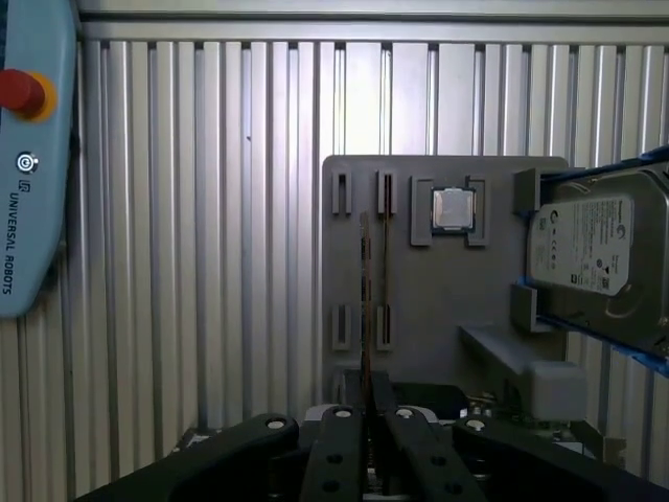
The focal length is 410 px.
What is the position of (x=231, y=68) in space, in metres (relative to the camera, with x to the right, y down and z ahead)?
(-0.086, -0.156, 0.343)

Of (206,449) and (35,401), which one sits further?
(35,401)

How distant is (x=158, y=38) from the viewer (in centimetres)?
34.2

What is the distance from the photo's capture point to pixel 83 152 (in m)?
0.346

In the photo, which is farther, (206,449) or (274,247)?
(274,247)

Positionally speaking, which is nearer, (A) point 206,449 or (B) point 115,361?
(A) point 206,449

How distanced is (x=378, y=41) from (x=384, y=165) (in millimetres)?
104

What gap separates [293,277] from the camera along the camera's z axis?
35.2 cm

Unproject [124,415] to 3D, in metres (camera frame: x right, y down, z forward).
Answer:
(-0.185, 0.141, 0.359)

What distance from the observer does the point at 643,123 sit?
0.345m

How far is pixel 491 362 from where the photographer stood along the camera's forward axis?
0.278 m

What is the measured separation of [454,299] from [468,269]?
0.028 meters

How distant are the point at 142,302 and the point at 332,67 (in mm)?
256

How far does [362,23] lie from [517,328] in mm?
288

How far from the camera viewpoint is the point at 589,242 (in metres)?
0.261

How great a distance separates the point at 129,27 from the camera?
0.341 metres

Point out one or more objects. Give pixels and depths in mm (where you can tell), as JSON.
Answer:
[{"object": "silver hard drive", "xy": [591, 252], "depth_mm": 260}, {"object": "ram", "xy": [366, 298]}, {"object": "ribbed metal table", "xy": [210, 263], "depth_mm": 352}, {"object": "teach pendant", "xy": [31, 157], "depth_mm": 310}, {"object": "square silver processor", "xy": [452, 207], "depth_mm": 332}, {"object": "grey holder plate", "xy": [439, 303], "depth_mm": 348}]

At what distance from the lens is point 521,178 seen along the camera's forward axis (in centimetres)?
32.9
